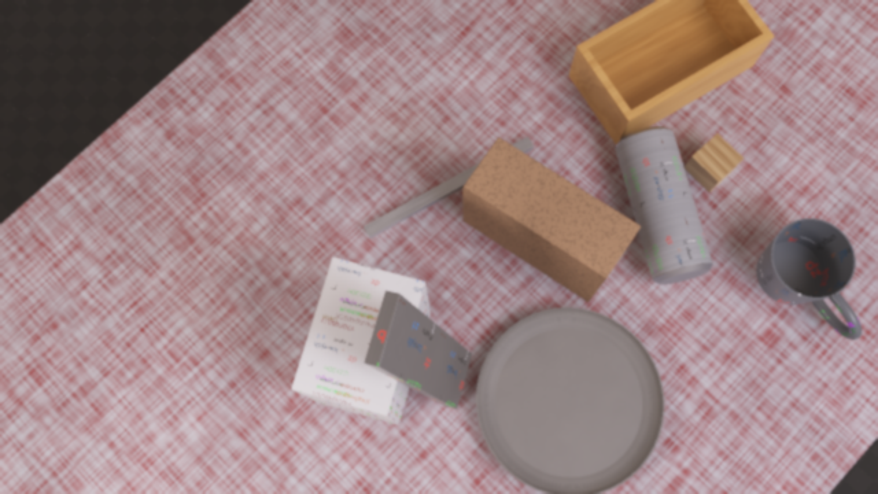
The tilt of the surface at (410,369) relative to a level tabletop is 76°.
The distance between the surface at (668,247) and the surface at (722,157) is 0.11 m.
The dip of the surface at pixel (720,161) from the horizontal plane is 0°.
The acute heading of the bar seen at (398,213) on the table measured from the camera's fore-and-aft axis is 65°.
